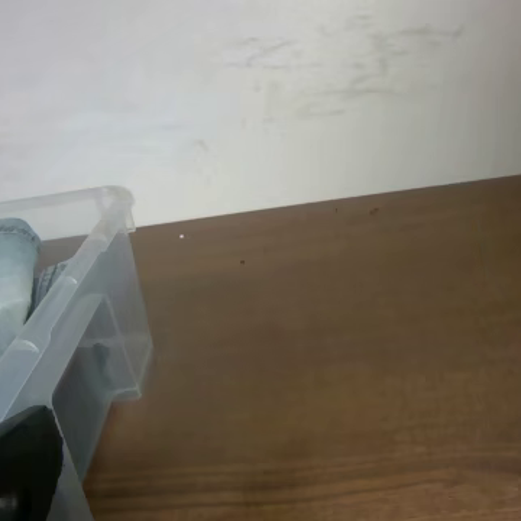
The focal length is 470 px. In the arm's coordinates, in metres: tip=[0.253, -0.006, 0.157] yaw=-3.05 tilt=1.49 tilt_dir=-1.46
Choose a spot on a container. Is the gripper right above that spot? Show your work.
Container: at (41, 378)
Where the gripper would land: below the image
Error right in the image ≈ -0.107 m
Error up in the image ≈ 0.078 m
Image right, in the arm's axes = (cos(yaw), sin(yaw)) = (cos(-3.05), sin(-3.05)) = (-0.996, -0.091)
Image up, in the arm's axes = (-sin(yaw), cos(yaw)) = (0.091, -0.996)
Move = error right × image right + error up × image up = -0.107 × (-0.996, -0.091) + 0.078 × (0.091, -0.996) = (0.114, -0.068) m
New position = tip + move = (0.253, -0.006) + (0.114, -0.068) = (0.367, -0.074) m
Length of the move = √(0.114² + (-0.068)²) = 0.133 m
Lined up (within 0.02 m)? 0.133 ≥ 0.02, so no
